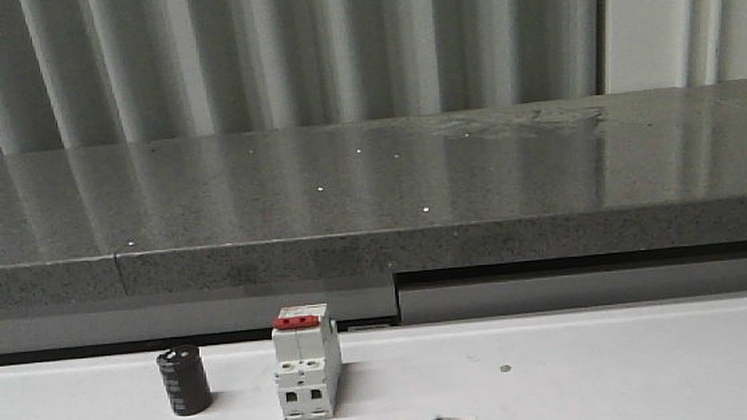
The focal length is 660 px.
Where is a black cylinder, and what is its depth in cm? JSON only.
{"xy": [180, 364], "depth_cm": 48.5}
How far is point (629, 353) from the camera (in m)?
0.518
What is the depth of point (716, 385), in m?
0.467
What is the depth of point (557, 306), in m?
0.597
